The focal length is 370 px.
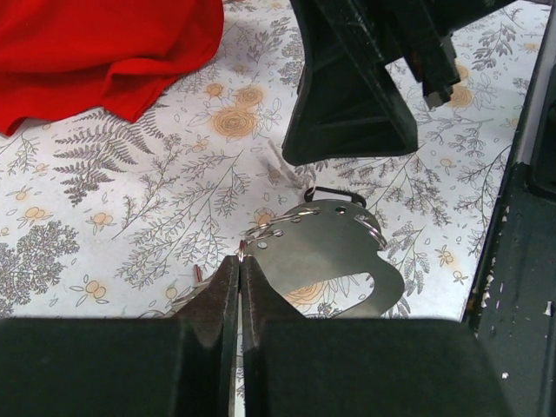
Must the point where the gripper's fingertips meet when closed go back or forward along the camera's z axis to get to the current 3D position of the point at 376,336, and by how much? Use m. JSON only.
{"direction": "back", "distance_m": 0.115}

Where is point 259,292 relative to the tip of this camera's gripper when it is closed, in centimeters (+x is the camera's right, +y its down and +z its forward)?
(0.9, 0.3, -4.7)

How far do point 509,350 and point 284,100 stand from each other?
280mm

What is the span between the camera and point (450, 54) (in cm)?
16.9

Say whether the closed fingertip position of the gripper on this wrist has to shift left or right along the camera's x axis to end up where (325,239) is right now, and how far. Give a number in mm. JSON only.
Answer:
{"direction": "right", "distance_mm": 33}

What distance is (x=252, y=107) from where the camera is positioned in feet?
1.23

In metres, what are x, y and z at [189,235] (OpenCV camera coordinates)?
(-0.069, 0.021, 0.286)

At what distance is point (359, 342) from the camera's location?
3.3 cm

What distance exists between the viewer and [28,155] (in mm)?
332

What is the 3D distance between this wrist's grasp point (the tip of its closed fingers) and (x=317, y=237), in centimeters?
3.1

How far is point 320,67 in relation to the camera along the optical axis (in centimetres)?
16.7

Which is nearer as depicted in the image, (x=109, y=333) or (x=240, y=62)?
(x=109, y=333)

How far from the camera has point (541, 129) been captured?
0.35m

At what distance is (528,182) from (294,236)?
0.26m

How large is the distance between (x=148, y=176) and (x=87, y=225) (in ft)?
0.21

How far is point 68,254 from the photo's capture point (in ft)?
0.89

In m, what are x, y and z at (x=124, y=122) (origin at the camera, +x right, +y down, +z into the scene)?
(-0.153, -0.085, 0.360)

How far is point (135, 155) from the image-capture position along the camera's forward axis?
335 millimetres

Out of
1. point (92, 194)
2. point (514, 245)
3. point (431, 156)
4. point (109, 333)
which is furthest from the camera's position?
point (431, 156)

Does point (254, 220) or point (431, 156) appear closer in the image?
point (254, 220)

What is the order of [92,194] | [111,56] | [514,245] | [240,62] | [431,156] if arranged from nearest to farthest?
[514,245]
[92,194]
[431,156]
[111,56]
[240,62]

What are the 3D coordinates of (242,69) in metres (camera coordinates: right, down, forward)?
(-0.040, -0.155, 0.413)

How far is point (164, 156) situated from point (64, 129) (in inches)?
4.48

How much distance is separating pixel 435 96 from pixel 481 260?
0.509 feet

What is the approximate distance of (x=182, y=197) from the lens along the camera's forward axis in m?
0.31

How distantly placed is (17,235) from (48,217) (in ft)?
0.09

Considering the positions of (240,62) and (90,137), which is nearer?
(90,137)
